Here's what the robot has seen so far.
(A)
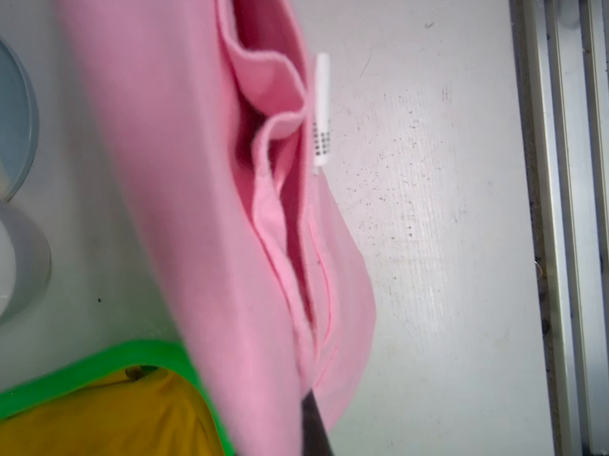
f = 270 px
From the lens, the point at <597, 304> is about 28.1 centimetres away.
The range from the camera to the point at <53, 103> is 25.9 centimetres.
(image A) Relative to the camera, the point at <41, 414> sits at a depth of 23.8 centimetres.
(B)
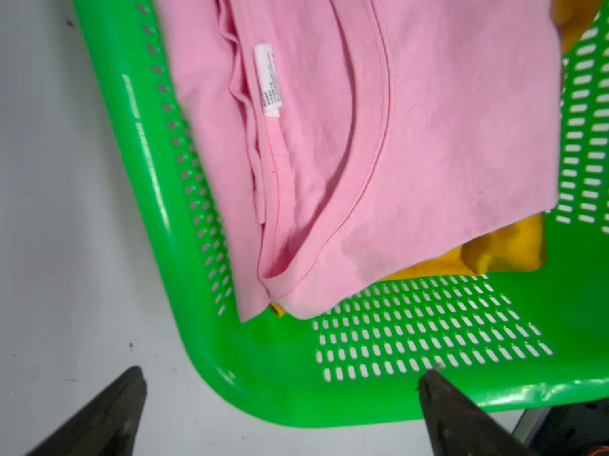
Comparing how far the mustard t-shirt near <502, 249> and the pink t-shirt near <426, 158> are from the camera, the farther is the mustard t-shirt.
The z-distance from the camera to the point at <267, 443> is 28.9 centimetres.
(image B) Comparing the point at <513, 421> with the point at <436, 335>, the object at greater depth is the point at <513, 421>.
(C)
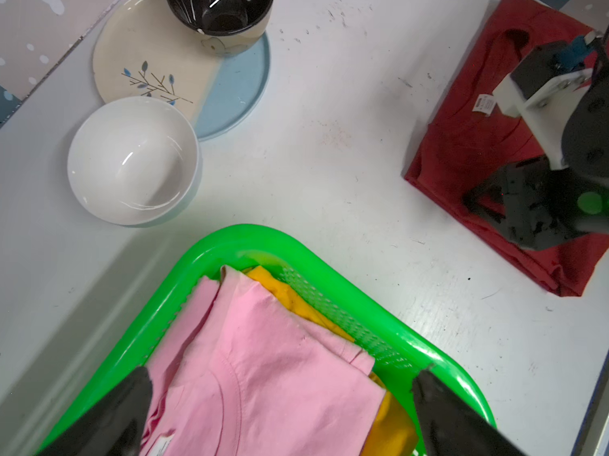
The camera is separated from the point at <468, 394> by 19.6 centimetres.
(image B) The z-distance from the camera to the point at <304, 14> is 14.4 centimetres.
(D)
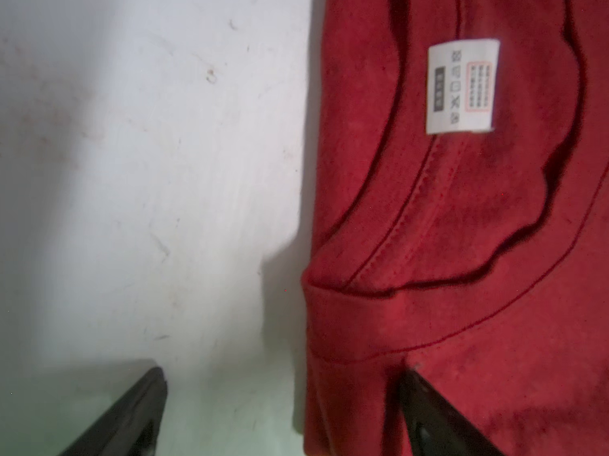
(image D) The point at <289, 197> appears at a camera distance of 8.9 centimetres.
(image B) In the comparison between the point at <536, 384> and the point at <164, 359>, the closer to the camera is the point at <536, 384>.
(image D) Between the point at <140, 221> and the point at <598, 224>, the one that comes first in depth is the point at <140, 221>.
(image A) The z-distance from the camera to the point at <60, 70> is 25.8 centimetres.
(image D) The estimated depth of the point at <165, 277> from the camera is 8.2 centimetres.
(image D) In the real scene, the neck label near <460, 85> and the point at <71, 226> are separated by 12.5 centimetres, point to point.
